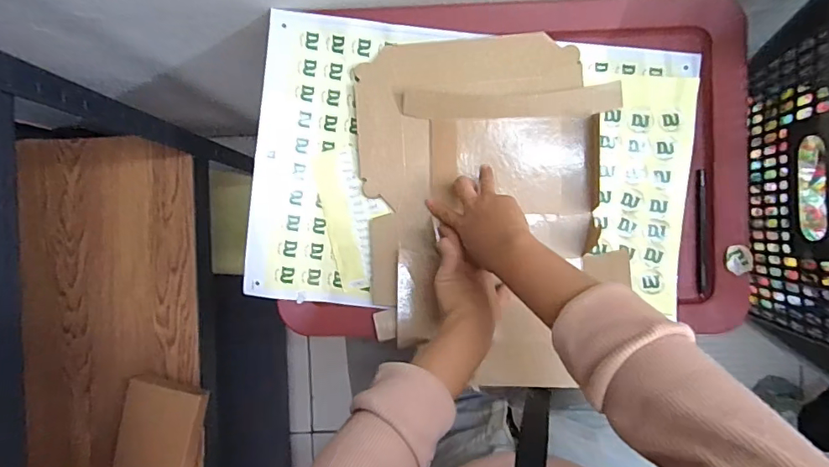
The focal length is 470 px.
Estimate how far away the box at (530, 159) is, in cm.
51.8
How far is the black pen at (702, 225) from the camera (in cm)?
51.6
